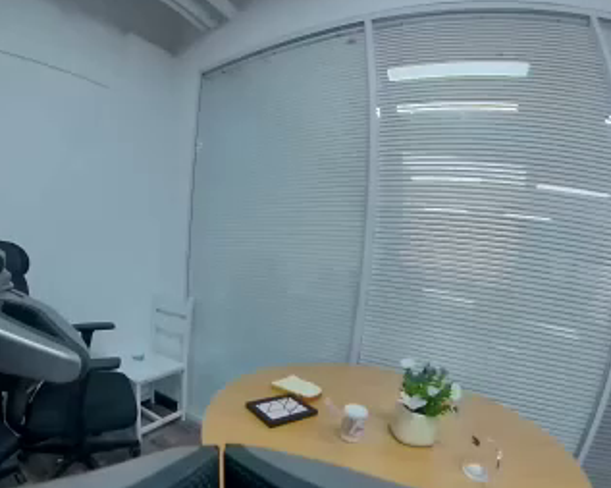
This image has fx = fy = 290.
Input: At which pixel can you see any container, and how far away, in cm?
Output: 351,421, 57 centimetres
